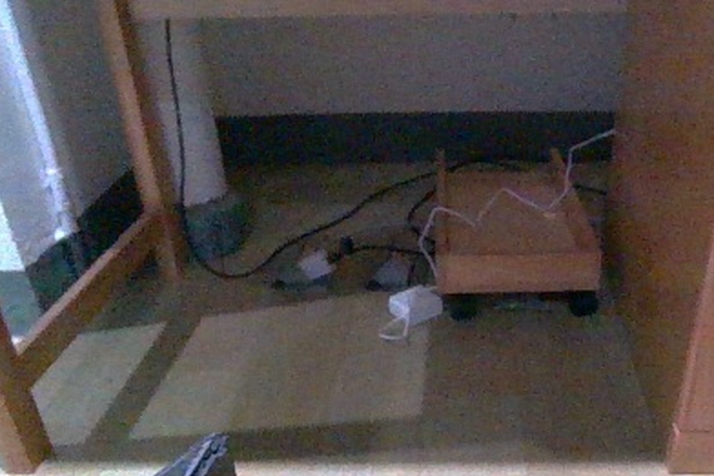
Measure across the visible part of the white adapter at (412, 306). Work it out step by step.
Real size ~ 8.1 cm
Opposite edges: (391, 315), (439, 296)
Size in the image = sqrt((439 - 391)**2 + (315 - 296)**2) = 52 px
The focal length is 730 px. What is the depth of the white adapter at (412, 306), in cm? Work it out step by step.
Depth = focal length * real size / size in the image = 730 * 8.1 / 52 = 113.7 cm
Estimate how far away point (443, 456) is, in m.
0.886
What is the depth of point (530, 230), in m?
1.263
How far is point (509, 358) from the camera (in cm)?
106.1
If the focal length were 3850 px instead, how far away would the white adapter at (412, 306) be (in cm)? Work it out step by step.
Depth = focal length * real size / size in the image = 3850 * 8.1 / 52 = 599.7 cm
